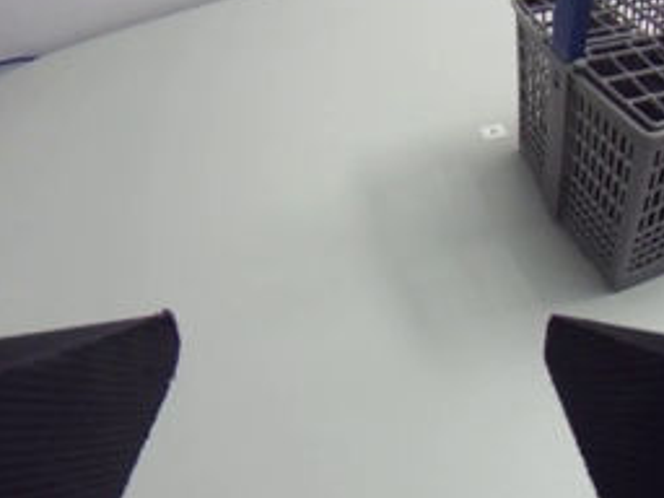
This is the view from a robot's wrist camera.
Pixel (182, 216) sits 43 centimetres from the camera.
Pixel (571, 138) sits 30 centimetres from the camera.
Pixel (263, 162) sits 45 centimetres from the camera.
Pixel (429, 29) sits 54 centimetres from the camera.
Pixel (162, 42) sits 63 centimetres from the camera.
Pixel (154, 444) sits 31 centimetres from the camera.
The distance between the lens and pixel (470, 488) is 26 centimetres.
